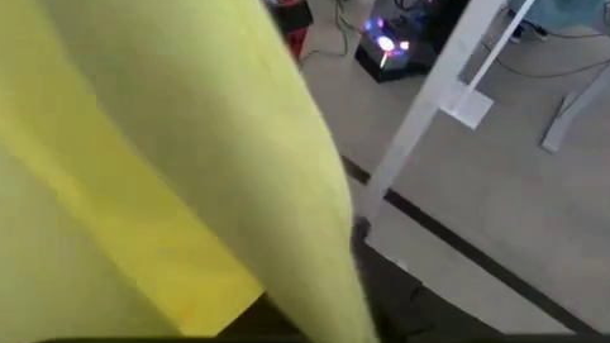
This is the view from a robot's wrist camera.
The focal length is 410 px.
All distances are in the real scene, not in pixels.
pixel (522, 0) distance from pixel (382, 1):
0.63 m
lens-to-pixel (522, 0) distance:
1.74 m
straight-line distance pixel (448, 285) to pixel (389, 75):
1.15 m
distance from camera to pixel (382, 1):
2.07 m
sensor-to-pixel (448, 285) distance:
1.37 m
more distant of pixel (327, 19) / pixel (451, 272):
pixel (327, 19)
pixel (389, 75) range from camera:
2.12 m
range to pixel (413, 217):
1.54 m
